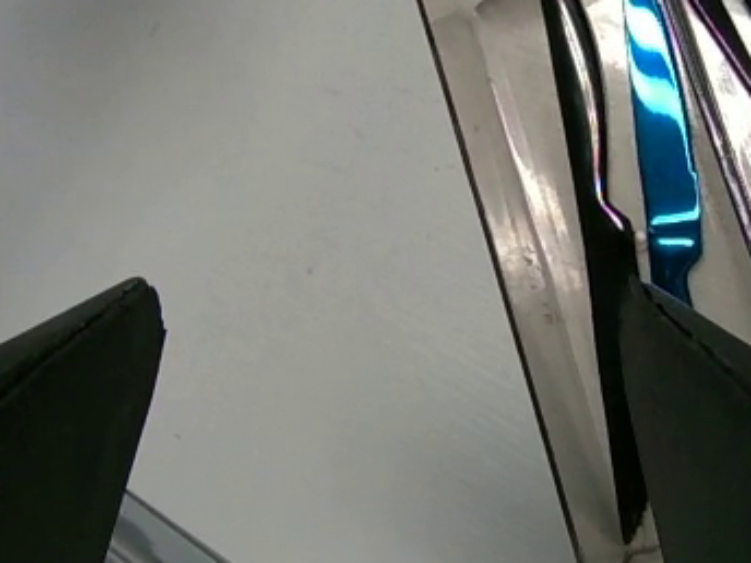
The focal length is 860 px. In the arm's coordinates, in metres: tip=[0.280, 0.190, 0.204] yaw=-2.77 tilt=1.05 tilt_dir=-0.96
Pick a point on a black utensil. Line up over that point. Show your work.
Black utensil: pixel (608, 236)
Where the gripper would land: (598, 301)
Gap right in the picture ≈ 0.004 m
Gap up in the picture ≈ 0.024 m
Picture right, in the arm's axes = (cos(yaw), sin(yaw)) = (cos(-2.77), sin(-2.77)) = (-0.932, -0.363)
Picture up, in the arm's axes = (-sin(yaw), cos(yaw)) = (0.363, -0.932)
Move = gap right × picture right + gap up × picture up = 0.004 × (-0.932, -0.363) + 0.024 × (0.363, -0.932) = (0.005, -0.024) m
New position = tip + move = (0.280, 0.190) + (0.005, -0.024) = (0.285, 0.166) m
Length of the move = √(0.005² + (-0.024)²) = 0.025 m
Lined up before the move (within 0.02 m)? 0.025 ≥ 0.02, so no
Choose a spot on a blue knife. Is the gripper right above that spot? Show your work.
Blue knife: pixel (656, 88)
Where the gripper would land: (598, 301)
Gap right in the picture ≈ 0.023 m
Gap up in the picture ≈ 0.079 m
Picture right, in the arm's axes = (cos(yaw), sin(yaw)) = (cos(-2.77), sin(-2.77)) = (-0.932, -0.363)
Picture up, in the arm's axes = (-sin(yaw), cos(yaw)) = (0.363, -0.932)
Move = gap right × picture right + gap up × picture up = 0.023 × (-0.932, -0.363) + 0.079 × (0.363, -0.932) = (0.007, -0.082) m
New position = tip + move = (0.280, 0.190) + (0.007, -0.082) = (0.287, 0.108) m
Length of the move = √(0.007² + (-0.082)²) = 0.082 m
Lined up (within 0.02 m)? 0.082 ≥ 0.02, so no
